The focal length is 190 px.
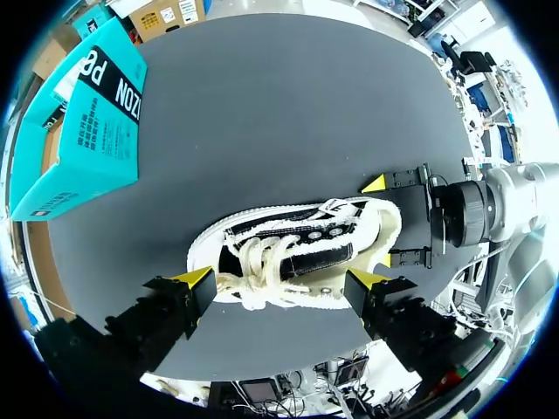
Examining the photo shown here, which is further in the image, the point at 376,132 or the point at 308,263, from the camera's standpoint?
the point at 376,132

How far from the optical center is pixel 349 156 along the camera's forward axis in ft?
0.794

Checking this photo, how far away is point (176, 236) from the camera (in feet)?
0.679

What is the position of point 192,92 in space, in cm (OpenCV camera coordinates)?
(-12.9, -16.4, 21.1)

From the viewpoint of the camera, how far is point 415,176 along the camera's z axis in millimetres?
195

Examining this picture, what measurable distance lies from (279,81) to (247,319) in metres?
0.344

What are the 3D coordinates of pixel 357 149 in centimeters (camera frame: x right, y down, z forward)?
(11.1, -8.1, 24.4)

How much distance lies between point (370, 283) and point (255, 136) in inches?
8.13

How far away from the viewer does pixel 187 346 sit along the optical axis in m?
0.202

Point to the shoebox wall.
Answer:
(92, 131)

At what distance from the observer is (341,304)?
0.444ft

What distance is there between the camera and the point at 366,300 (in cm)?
8.1

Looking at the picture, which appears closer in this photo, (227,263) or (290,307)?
(227,263)

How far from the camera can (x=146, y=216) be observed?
0.200 m

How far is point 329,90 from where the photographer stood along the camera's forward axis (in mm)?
241

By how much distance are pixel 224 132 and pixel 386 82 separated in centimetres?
32.2

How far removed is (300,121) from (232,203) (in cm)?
14.0

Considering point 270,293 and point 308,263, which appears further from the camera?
point 308,263
